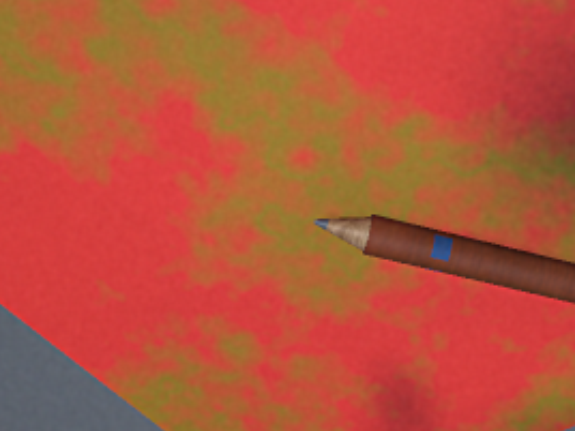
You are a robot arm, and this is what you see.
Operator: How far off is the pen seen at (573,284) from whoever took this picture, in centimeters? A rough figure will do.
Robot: Somewhere near 18 centimeters.
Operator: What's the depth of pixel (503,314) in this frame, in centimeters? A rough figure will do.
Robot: Close to 20 centimeters.
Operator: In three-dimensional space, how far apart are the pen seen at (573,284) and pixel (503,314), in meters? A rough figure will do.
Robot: approx 0.03 meters
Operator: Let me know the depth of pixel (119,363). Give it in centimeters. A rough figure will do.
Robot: Approximately 23 centimeters.
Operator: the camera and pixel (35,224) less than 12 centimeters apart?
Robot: no
